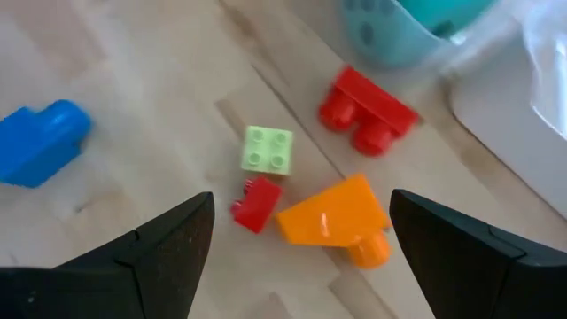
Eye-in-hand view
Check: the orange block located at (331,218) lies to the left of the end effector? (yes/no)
no
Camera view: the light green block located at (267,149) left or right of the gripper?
The answer is left.
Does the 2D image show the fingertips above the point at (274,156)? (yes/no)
No.
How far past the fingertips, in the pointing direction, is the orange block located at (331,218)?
Still 5.8 centimetres.
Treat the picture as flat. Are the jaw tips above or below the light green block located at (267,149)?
In the picture, the jaw tips are below the light green block located at (267,149).
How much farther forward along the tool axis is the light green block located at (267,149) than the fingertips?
9.1 centimetres in the pointing direction.
